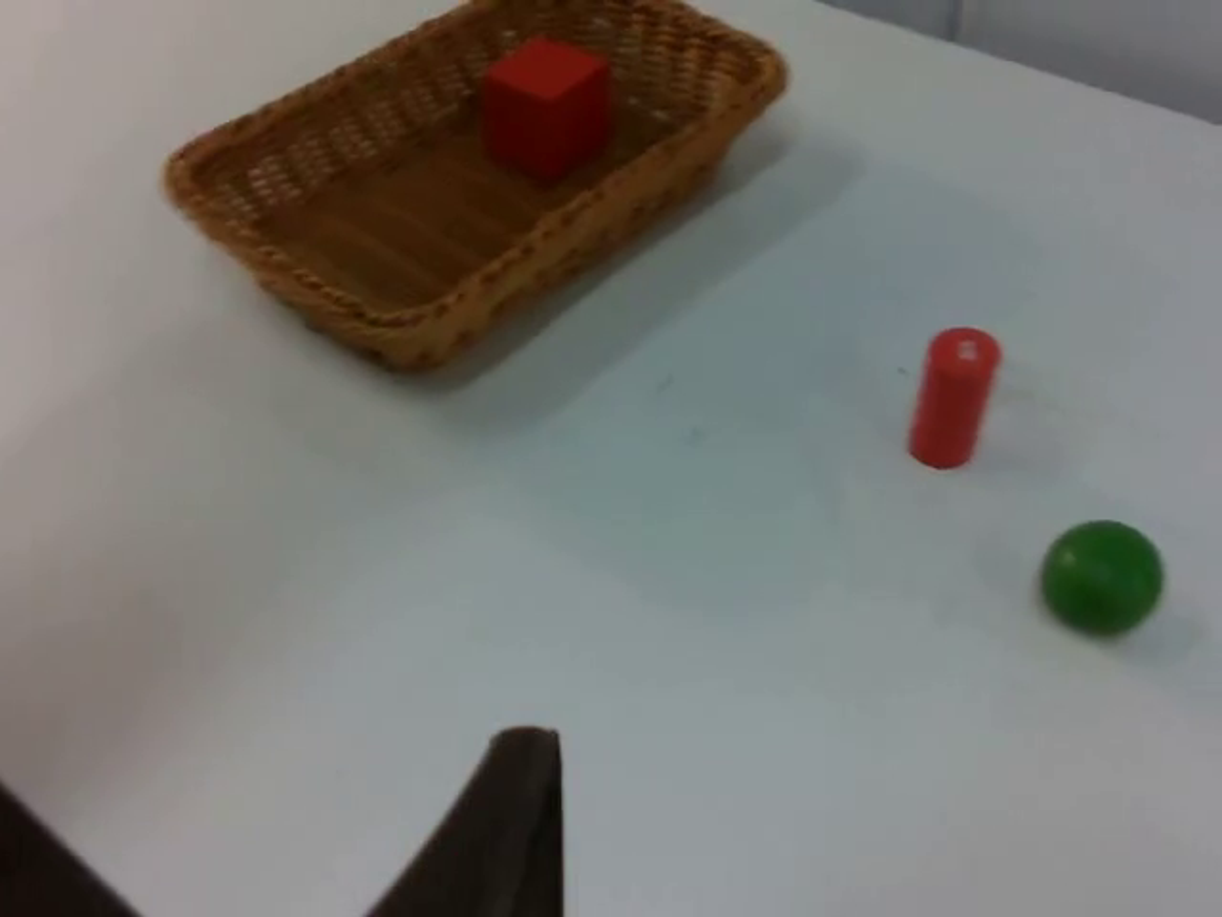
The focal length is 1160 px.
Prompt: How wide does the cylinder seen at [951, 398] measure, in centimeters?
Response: 2.7 cm

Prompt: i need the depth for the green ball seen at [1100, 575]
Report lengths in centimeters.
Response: 42.7 cm

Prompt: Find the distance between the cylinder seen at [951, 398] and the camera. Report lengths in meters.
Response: 0.474 m

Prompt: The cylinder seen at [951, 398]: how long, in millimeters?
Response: 64 mm

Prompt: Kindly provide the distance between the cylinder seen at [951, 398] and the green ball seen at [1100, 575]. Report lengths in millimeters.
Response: 92 mm

